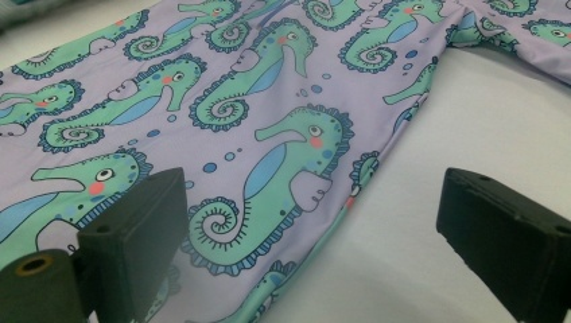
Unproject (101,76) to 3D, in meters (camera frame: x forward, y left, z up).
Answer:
(0.235, 0.148, 0.069)

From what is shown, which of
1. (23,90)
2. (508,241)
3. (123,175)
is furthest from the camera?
(23,90)

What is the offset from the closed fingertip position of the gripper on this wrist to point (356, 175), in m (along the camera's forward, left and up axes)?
(0.039, -0.028, -0.001)

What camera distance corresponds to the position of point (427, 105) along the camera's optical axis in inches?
7.58

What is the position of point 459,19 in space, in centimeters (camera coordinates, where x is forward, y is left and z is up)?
(21.8, -13.1, 10.6)

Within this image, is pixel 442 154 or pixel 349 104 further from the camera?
pixel 349 104

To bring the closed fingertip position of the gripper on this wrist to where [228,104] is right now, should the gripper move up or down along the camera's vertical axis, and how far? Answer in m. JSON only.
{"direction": "up", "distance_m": 0.046}

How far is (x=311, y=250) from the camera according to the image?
0.432 ft

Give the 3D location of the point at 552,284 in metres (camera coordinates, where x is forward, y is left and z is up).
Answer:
(0.060, -0.055, -0.026)

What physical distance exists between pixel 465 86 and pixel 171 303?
0.721 ft

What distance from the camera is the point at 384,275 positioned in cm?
12.9

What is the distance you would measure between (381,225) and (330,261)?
3.2 cm

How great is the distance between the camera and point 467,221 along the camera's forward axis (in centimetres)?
8.2

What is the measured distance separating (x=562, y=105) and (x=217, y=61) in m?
0.24

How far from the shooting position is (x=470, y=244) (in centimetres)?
8.2

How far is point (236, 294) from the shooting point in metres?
0.13

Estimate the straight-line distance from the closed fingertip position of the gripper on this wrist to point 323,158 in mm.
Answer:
59

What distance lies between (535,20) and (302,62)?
0.656 feet

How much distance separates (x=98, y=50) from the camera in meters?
0.26

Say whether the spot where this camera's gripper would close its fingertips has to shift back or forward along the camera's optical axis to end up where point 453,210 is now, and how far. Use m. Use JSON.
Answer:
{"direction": "back", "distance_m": 0.024}

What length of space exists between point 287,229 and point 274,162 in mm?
42

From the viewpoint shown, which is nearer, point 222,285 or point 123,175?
point 222,285

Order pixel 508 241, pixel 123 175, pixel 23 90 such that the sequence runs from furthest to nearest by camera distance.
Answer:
pixel 23 90, pixel 123 175, pixel 508 241

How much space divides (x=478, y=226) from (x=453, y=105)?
138mm

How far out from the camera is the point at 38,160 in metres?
0.17

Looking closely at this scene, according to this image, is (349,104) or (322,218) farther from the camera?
(349,104)

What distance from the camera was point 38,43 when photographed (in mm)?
276
